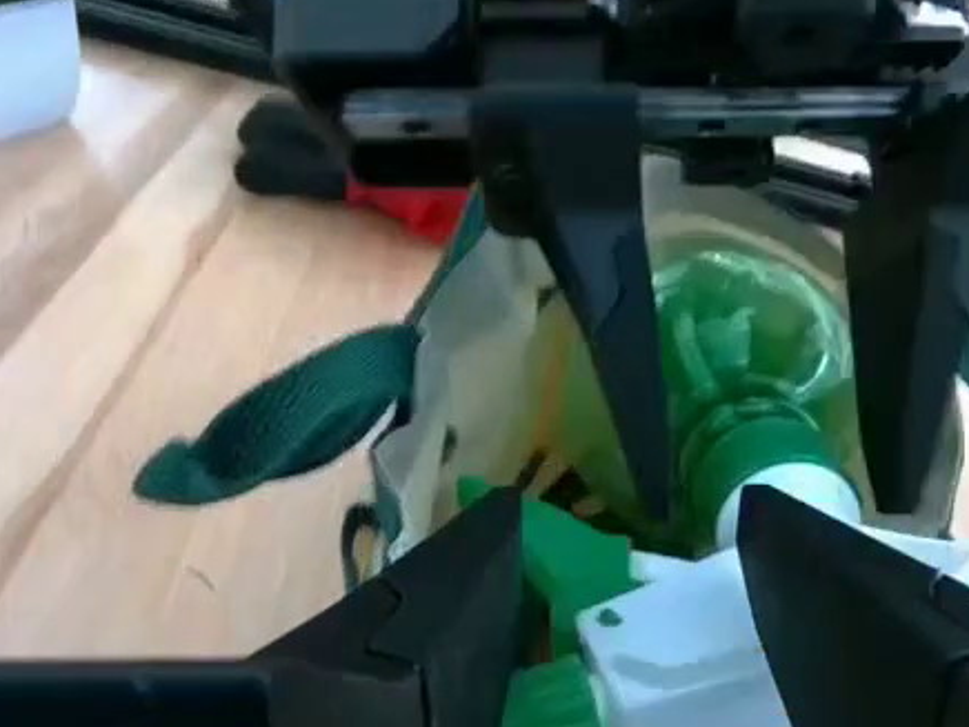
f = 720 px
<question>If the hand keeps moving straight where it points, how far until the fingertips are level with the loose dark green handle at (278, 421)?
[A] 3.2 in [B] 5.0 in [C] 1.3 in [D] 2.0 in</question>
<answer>C</answer>
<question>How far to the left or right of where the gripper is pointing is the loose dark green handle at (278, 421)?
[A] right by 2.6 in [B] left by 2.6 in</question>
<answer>B</answer>
